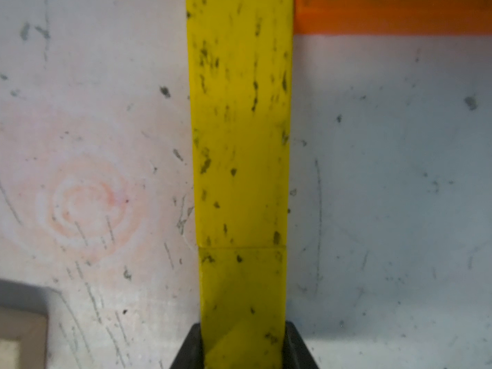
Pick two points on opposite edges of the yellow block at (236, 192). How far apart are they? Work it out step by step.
Real size ≈ 2.8 cm
Edge pixels: (195, 192), (287, 192)
Size in the image = 287 - 195 = 92 px
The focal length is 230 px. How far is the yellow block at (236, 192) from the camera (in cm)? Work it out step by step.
Depth = focal length · real size / size in the image = 230 · 2.8 / 92 = 7.0 cm
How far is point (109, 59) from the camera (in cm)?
7.9
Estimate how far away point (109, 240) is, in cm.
9.0
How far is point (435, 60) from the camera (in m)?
0.078
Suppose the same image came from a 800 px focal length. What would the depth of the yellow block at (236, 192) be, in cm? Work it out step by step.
Depth = focal length · real size / size in the image = 800 · 2.8 / 92 = 24.3 cm
